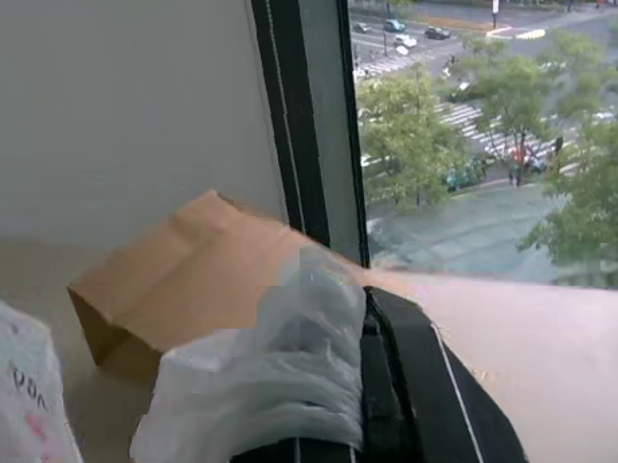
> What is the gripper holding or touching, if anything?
It is touching a crinkled, translucent whitish plastic material.
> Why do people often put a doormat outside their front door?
It lets people wipe dirt and water off their shoes before going inside.
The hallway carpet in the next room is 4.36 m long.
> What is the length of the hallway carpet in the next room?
4.36 m
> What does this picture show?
A black gripper with translucent plastic at its tip is beside a brown paper bag on a window ledge, with a street crossing and trees visible outside.
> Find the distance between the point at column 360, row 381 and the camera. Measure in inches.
2.6 inches
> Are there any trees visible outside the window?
Yes, there are green trees outside the window.
